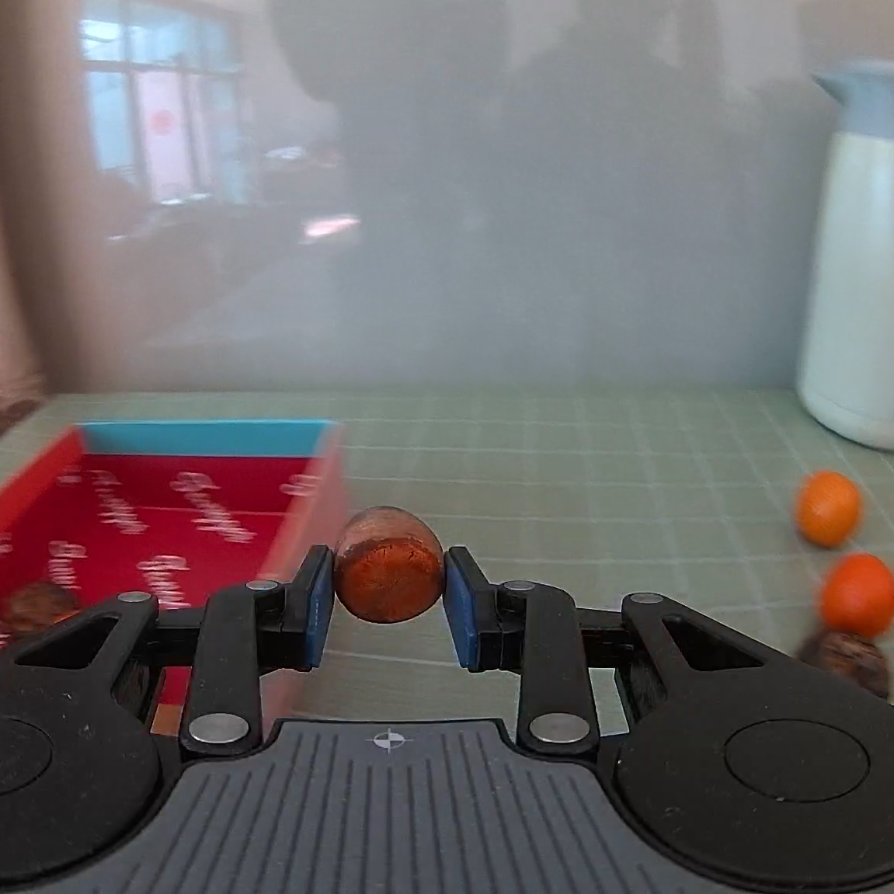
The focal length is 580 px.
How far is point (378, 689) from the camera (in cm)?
21.1
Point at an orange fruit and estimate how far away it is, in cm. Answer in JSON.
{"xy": [827, 506], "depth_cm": 22.8}
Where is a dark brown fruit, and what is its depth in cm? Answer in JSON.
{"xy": [387, 569], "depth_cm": 12.4}
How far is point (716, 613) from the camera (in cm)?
21.9
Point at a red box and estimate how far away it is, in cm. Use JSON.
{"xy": [172, 509], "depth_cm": 33.0}
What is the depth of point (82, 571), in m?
0.281
